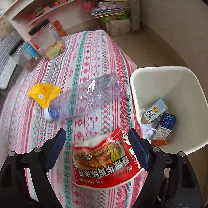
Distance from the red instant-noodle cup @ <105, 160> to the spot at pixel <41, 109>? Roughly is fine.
approx 0.24 m
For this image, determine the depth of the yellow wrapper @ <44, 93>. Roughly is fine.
It's 0.26 m away.
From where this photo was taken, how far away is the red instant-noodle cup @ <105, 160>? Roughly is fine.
0.13 m from the camera.
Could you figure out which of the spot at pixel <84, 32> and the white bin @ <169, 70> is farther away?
The spot at pixel <84, 32> is further away.
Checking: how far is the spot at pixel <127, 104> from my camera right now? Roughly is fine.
Around 0.19 m.
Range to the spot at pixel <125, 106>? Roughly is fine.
About 0.20 m from the camera.
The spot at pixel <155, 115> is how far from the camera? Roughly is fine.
Looks like 0.37 m.
